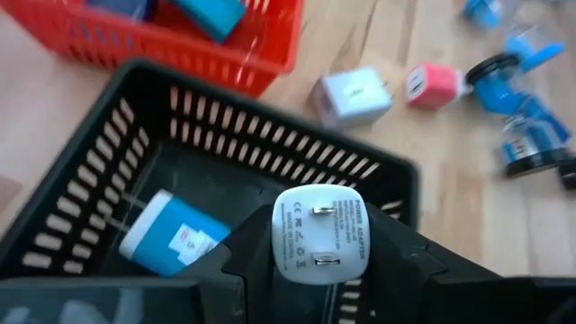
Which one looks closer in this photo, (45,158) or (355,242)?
(355,242)

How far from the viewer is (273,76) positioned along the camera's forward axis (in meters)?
0.152

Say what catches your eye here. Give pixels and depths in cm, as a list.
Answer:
- white plug adapter (315,232): 8.6 cm
- blue-and-white adapter (169,233): 12.7 cm

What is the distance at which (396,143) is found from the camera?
0.751ft

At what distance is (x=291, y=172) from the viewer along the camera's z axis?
17.8 cm

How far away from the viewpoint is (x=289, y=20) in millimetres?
178

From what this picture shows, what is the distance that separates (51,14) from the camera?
138 mm

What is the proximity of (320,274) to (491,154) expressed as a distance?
24.6 centimetres

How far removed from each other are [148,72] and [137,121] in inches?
1.11

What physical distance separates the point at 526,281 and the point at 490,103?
0.270 meters

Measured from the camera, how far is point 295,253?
8.5 centimetres

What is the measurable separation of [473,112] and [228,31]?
230 mm

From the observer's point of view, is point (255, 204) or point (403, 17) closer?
point (255, 204)

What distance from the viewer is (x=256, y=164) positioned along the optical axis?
0.577ft

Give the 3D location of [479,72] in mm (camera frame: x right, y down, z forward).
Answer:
(167, -82, 255)

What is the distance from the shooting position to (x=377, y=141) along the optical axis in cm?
22.4

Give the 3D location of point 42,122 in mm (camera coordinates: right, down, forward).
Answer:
(-136, -23, 158)

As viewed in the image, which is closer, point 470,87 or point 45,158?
point 45,158
